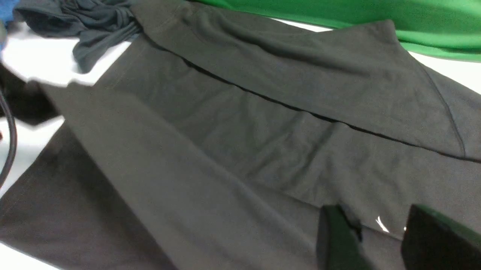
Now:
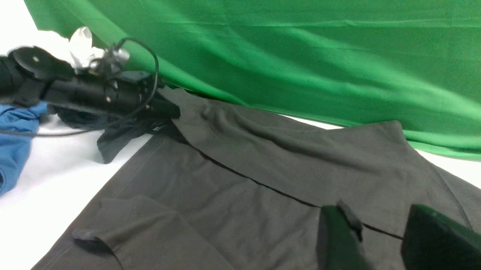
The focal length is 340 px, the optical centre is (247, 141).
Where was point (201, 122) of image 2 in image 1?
[182, 27]
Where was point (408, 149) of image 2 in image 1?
[399, 49]
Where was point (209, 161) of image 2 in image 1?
[193, 69]
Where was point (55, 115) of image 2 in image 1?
[24, 23]
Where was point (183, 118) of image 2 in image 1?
[161, 23]
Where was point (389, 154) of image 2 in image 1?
[380, 55]
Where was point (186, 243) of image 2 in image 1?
[173, 149]
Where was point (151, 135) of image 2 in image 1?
[129, 43]
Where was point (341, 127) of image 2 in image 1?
[331, 29]
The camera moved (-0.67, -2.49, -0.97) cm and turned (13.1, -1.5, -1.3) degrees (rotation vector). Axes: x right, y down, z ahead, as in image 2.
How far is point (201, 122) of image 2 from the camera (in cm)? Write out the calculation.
In image 1: (182, 27)
Lens distortion: small
Without the rotation = (182, 27) rotated by (-13.1, 1.5, 1.3) degrees = (196, 108)
Shift in y = 108 - 122 = -14 px
Pixels from centre = 108 - 141 = -33 px
Depth = (focal length * move down - pixels from centre * move ahead) / shift = (340 * (-2.49) - (-33) * (-0.97)) / (-14) = (-846.6 - 32.01) / (-14) = -878.61 / (-14) = 62.8 cm
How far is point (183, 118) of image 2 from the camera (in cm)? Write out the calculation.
In image 1: (161, 23)
Lens distortion: small
Without the rotation = (161, 23) rotated by (-13.1, 1.5, 1.3) degrees = (176, 104)
Shift in y = 104 - 118 = -14 px
Pixels from centre = 104 - 141 = -37 px
Depth = (focal length * move down - pixels from centre * move ahead) / shift = (340 * (-2.49) - (-37) * (-0.97)) / (-14) = (-846.6 - 35.89) / (-14) = -882.49 / (-14) = 63.0 cm
